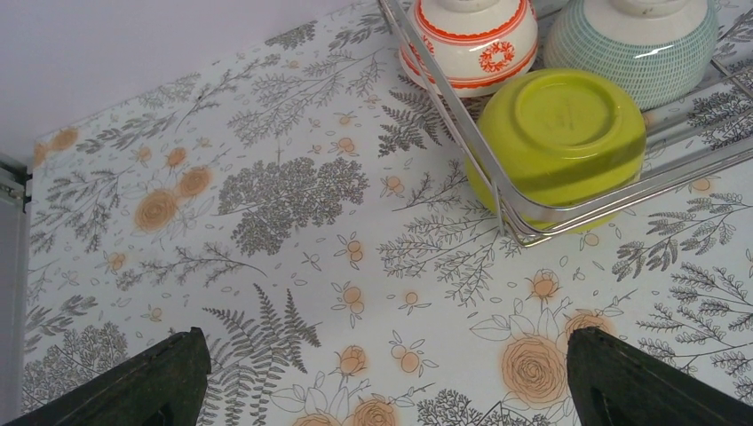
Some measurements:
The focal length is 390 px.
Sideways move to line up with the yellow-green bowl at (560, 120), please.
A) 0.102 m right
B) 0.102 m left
A)
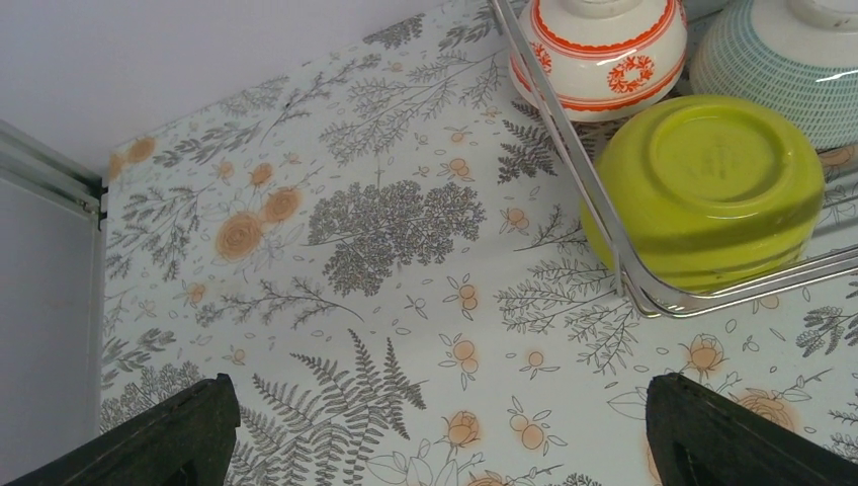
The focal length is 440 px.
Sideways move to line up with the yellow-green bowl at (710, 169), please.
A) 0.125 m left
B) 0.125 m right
B)
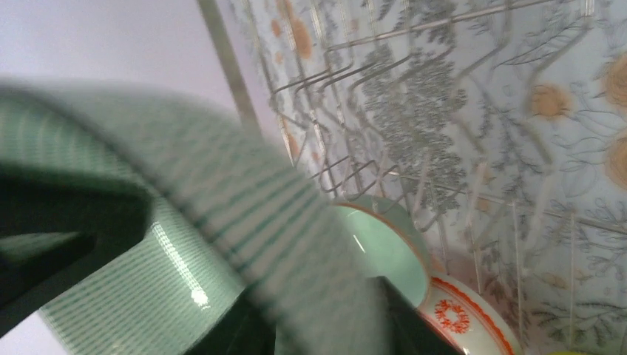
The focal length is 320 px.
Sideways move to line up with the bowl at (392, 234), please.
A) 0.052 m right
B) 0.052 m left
A)
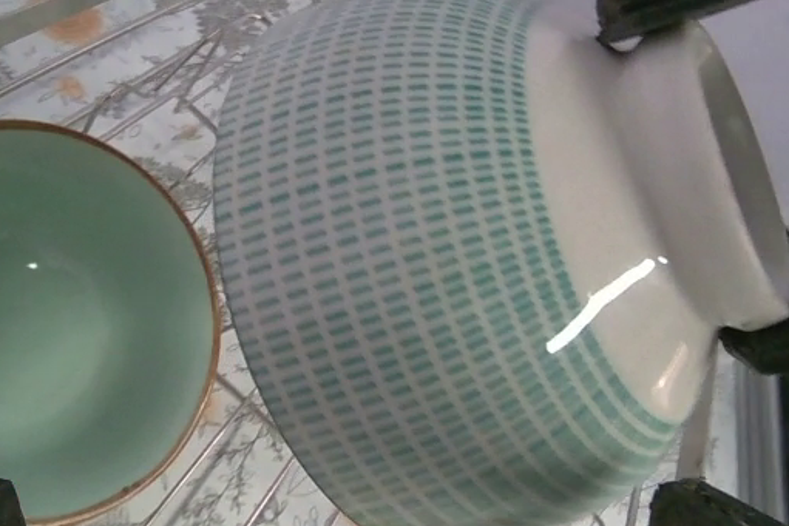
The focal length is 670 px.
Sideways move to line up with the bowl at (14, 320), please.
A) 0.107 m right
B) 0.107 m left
B)
